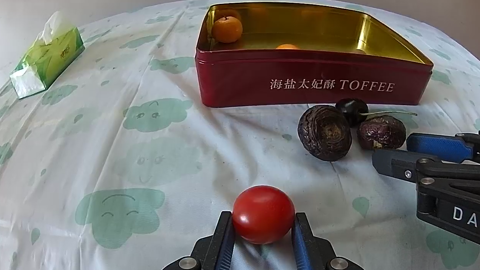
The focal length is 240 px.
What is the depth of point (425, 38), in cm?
41.8
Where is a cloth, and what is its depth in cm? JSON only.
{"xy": [83, 181], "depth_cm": 14.0}
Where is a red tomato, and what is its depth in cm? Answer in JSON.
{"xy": [264, 212], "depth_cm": 10.6}
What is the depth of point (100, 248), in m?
0.110
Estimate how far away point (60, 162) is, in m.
0.150
